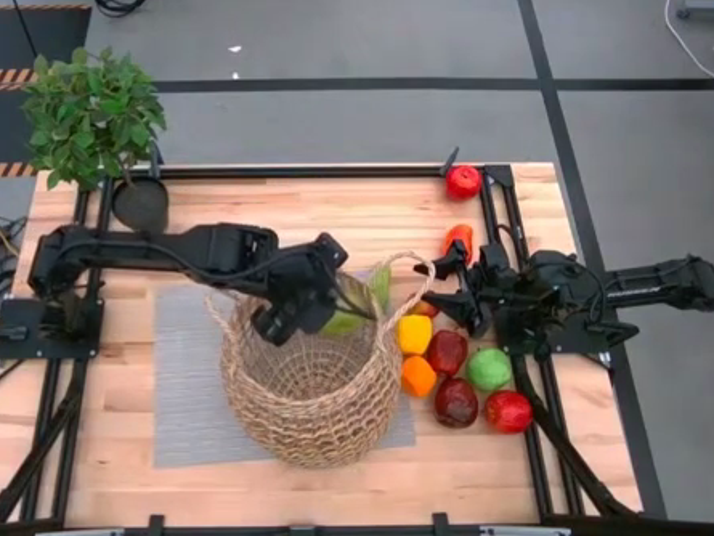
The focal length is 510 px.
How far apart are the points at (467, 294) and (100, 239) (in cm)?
54.5
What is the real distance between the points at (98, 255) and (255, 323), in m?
0.258
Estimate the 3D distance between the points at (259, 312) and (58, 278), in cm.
28.4
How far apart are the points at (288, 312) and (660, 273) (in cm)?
61.9
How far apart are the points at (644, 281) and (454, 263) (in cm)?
30.0
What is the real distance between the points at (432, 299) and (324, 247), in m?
0.258
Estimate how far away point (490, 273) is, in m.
0.801
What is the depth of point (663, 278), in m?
0.826
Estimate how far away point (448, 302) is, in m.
0.811
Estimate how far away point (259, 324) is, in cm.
77.3
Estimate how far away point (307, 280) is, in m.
0.621
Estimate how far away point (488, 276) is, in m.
0.805
